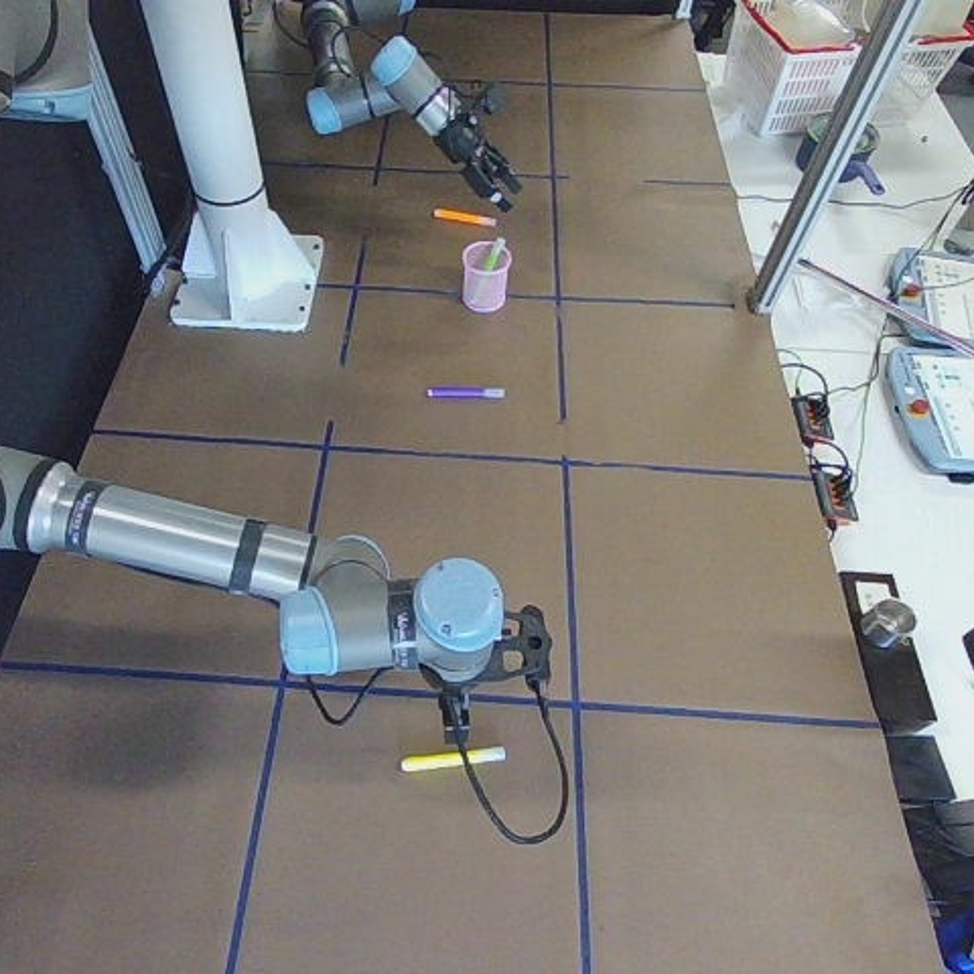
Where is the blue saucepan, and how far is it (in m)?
(857, 171), 1.766 m
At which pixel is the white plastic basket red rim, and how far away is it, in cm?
(790, 63), 180.2 cm
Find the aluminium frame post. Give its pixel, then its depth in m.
(855, 104), 1.099 m
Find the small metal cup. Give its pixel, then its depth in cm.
(889, 621), 109.3 cm
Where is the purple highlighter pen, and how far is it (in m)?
(433, 392), 1.319 m
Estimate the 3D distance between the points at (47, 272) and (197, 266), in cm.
29.0
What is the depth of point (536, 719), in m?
0.99
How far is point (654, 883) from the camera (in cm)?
88.6
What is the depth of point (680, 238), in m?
1.57
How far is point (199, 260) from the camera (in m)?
1.46
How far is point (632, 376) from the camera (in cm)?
135.0
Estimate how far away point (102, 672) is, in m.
1.03
